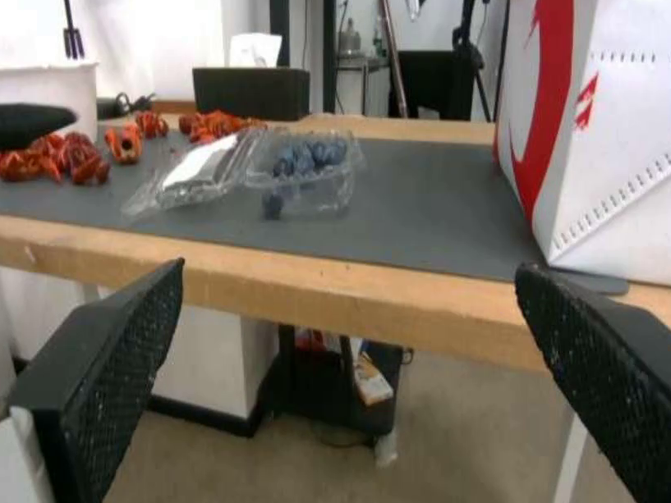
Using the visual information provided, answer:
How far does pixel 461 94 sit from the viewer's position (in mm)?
2072

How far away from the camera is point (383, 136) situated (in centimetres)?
66.0

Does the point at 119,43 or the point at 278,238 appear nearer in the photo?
the point at 278,238

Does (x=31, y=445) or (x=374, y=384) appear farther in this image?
(x=374, y=384)

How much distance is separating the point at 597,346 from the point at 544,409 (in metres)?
1.483

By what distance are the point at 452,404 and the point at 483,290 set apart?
1242 millimetres

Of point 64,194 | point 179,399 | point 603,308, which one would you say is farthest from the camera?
point 179,399

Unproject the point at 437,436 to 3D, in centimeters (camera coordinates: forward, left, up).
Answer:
(125.9, -31.6, -43.5)

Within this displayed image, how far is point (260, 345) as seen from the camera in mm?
1269

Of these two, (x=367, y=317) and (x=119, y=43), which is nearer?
(x=367, y=317)

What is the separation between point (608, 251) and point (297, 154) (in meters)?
0.285

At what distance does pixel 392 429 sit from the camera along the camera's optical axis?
1.205 metres

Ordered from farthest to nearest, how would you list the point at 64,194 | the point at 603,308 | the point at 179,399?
the point at 179,399, the point at 64,194, the point at 603,308

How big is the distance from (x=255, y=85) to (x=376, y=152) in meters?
0.368

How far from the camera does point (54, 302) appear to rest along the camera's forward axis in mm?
1313

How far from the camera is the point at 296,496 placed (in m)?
1.081

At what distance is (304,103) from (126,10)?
51.1 cm

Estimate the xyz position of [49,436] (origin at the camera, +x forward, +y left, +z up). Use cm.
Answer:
(6.6, 5.0, -2.4)

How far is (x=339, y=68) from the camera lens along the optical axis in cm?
189.6

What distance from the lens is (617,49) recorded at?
0.208m

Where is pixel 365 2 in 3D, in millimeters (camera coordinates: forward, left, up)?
(2680, -200, 1249)

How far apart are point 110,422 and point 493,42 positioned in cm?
272.5

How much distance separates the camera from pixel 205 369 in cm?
121.0
